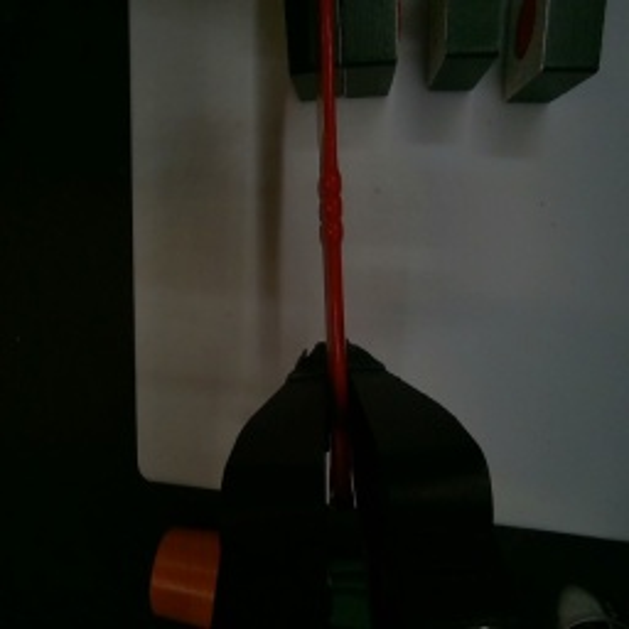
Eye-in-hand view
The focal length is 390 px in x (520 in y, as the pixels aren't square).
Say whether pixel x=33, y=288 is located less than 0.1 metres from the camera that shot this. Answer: no
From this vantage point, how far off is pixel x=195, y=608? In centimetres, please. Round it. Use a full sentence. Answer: The estimated depth of pixel x=195, y=608 from the camera is 19 centimetres.
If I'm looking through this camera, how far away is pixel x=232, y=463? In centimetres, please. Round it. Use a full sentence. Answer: Pixel x=232, y=463 appears at a camera distance of 7 centimetres.
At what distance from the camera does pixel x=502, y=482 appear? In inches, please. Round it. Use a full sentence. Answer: The distance from the camera to pixel x=502, y=482 is 8 inches.
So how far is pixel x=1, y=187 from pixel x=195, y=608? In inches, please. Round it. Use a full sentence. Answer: Taking depth into account, pixel x=1, y=187 and pixel x=195, y=608 are 7 inches apart.
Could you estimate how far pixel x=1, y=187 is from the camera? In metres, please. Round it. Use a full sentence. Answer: Pixel x=1, y=187 is at a depth of 0.20 metres.
